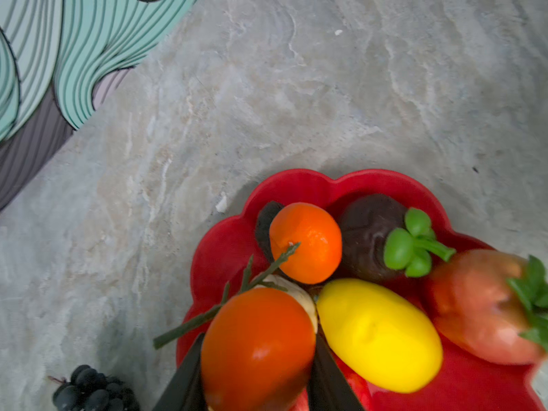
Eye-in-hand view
- Trimming one side off the image so that the yellow lemon is cut out, which side goes, the left or right?
- right
- Would the yellow lemon appear on the left or right if this photo were shown unmirrored?
- right
